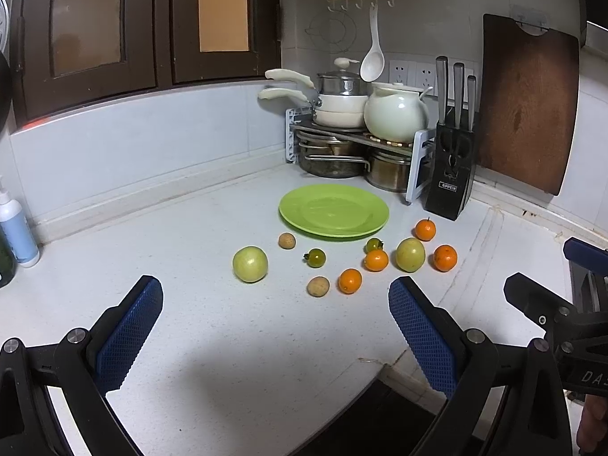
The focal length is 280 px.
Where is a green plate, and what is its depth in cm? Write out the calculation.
Position in the image: (329, 209)
Endpoints: (279, 204), (388, 217)
Apparent span = sqrt((388 - 279)**2 + (217 - 204)**2) = 110 px
Physical span ~ 21.9 cm
Depth = focal length * physical span / apparent span = 280 * 21.9 / 110 = 55.7 cm
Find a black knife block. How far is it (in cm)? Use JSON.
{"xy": [456, 145], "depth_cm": 45.1}
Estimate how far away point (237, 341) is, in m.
0.288
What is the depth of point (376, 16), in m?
0.555
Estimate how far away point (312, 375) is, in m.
0.245
